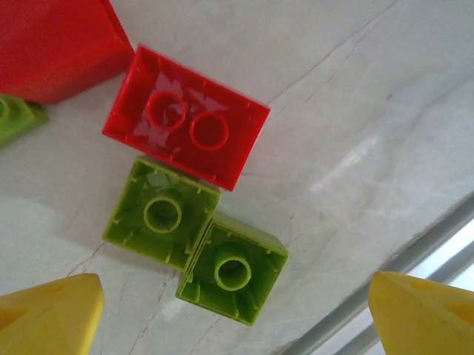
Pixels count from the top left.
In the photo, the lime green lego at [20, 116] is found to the left of the gripper.
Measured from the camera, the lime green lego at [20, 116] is 4.1 inches away.
